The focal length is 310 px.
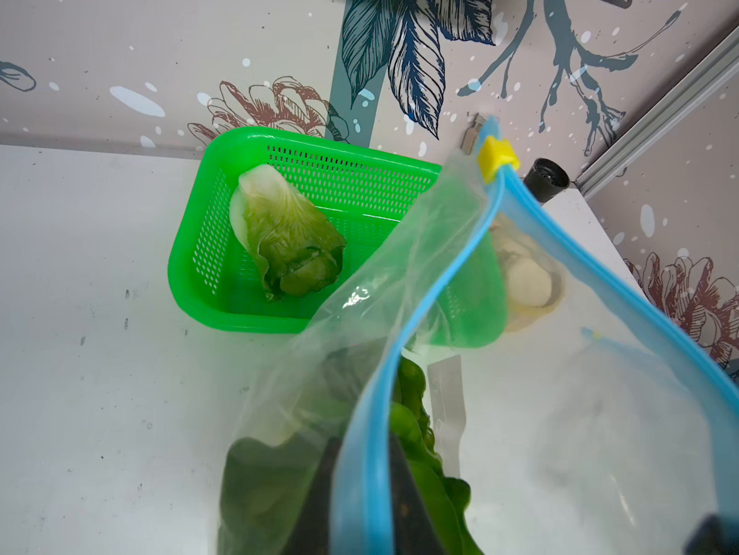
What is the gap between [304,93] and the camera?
0.487 m

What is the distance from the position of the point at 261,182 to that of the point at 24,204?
29.5 centimetres

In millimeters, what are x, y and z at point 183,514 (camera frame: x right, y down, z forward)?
(-171, 203, 284)

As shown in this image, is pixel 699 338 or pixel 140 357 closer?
pixel 140 357

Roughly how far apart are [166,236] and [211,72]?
0.752 feet

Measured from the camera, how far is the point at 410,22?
446 millimetres

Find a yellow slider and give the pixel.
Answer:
(497, 155)

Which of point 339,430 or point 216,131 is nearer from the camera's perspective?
point 339,430

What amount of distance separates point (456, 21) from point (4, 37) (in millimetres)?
578

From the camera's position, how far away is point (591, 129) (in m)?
0.699

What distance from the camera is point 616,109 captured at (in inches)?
26.37

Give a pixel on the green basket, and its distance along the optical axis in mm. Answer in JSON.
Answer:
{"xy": [348, 162], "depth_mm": 443}

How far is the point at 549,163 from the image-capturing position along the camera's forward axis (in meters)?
0.518

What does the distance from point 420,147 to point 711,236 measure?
0.560 m

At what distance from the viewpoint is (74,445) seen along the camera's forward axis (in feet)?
0.924

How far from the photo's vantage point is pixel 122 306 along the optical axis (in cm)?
34.8

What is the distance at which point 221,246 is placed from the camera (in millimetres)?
383

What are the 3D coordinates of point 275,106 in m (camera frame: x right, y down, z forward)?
(-0.152, -0.258, 0.491)

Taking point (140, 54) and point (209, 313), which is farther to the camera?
point (140, 54)
